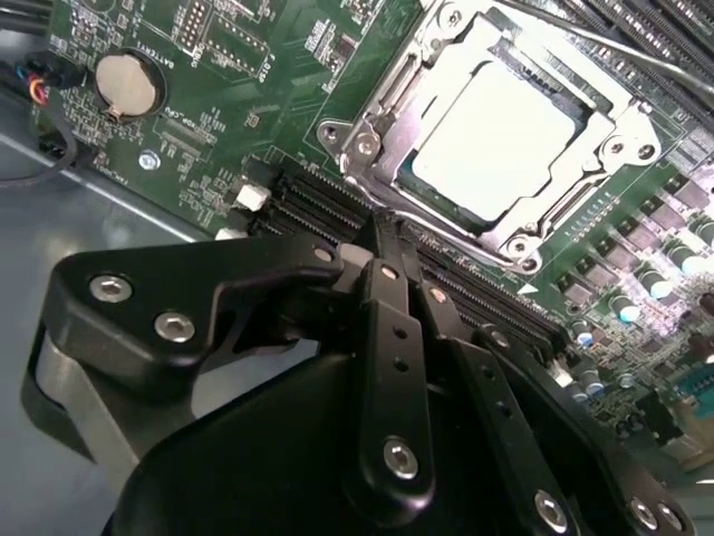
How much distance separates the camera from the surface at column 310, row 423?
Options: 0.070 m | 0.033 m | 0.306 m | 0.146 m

0.070 m

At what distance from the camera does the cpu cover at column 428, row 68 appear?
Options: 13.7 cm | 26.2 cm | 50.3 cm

13.7 cm

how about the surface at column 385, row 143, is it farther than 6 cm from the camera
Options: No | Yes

Yes

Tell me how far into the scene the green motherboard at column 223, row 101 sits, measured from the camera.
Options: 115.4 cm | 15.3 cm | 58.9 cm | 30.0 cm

15.3 cm

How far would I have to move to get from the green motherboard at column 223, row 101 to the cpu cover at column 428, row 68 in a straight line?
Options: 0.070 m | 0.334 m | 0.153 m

0.070 m

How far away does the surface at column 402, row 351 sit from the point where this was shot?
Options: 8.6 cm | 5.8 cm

8.6 cm

